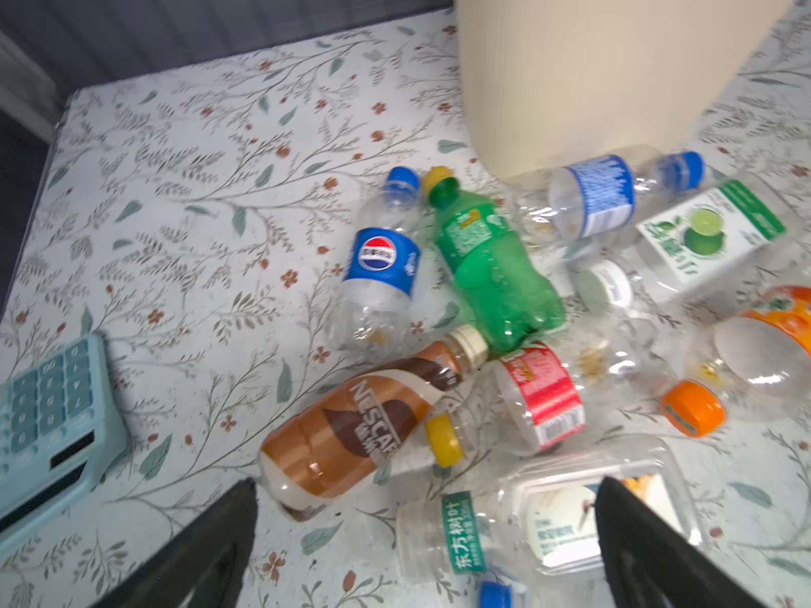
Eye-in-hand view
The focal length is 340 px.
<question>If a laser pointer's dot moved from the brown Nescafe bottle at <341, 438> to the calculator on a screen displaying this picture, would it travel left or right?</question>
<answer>Left</answer>
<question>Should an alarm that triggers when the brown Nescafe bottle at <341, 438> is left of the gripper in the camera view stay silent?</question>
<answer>No</answer>
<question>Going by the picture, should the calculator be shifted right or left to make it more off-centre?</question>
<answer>Left</answer>
